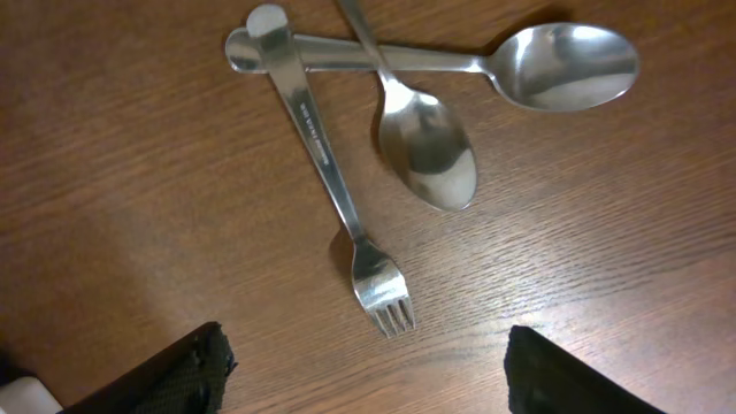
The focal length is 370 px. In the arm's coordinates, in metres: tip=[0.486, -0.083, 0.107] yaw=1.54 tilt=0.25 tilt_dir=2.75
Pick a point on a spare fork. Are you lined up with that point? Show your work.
Spare fork: pixel (345, 219)
Spot straight below the gripper: (347, 231)
Error right in the image ≈ -0.001 m
Error up in the image ≈ 0.006 m
Image right, in the arm's axes = (cos(yaw), sin(yaw)) = (cos(1.54), sin(1.54)) = (0.031, 1.000)
Image up, in the arm's axes = (-sin(yaw), cos(yaw)) = (-1.000, 0.031)
Move = error right × image right + error up × image up = -0.001 × (0.031, 1.000) + 0.006 × (-1.000, 0.031) = (-0.006, -0.001) m
Target = tip + move = (0.486, -0.083) + (-0.006, -0.001) = (0.480, -0.084) m
Distance to move = √((-0.006)² + (-0.001)²) = 0.006 m
Lined up (within 0.02 m)? 0.006 < 0.02, so yes
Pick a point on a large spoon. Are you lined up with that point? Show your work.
Large spoon: pixel (552, 66)
Spot straight below the gripper: (347, 231)
Error right in the image ≈ 0.101 m
Error up in the image ≈ 0.084 m
Image right, in the arm's axes = (cos(yaw), sin(yaw)) = (cos(1.54), sin(1.54)) = (0.031, 1.000)
Image up, in the arm's axes = (-sin(yaw), cos(yaw)) = (-1.000, 0.031)
Move = error right × image right + error up × image up = 0.101 × (0.031, 1.000) + 0.084 × (-1.000, 0.031) = (-0.081, 0.104) m
Target = tip + move = (0.486, -0.083) + (-0.081, 0.104) = (0.405, 0.021) m
Distance to move = √((-0.081)² + 0.104²) = 0.132 m
Lined up (within 0.02 m)? 0.132 ≥ 0.02, so no
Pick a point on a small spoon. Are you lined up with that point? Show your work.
Small spoon: pixel (428, 144)
Spot straight below the gripper: (347, 231)
Error right in the image ≈ 0.039 m
Error up in the image ≈ 0.046 m
Image right, in the arm's axes = (cos(yaw), sin(yaw)) = (cos(1.54), sin(1.54)) = (0.031, 1.000)
Image up, in the arm's axes = (-sin(yaw), cos(yaw)) = (-1.000, 0.031)
Move = error right × image right + error up × image up = 0.039 × (0.031, 1.000) + 0.046 × (-1.000, 0.031) = (-0.045, 0.040) m
Target = tip + move = (0.486, -0.083) + (-0.045, 0.040) = (0.441, -0.043) m
Distance to move = √((-0.045)² + 0.040²) = 0.060 m
Lined up (within 0.02 m)? 0.060 ≥ 0.02, so no
